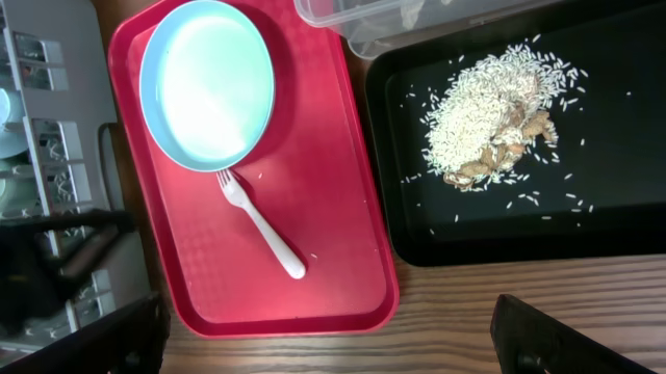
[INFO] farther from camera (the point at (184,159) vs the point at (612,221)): point at (184,159)
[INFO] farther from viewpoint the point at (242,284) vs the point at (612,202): point at (242,284)
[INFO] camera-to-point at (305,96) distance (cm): 35.1
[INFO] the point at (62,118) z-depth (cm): 39.5
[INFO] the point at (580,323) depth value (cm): 28.8
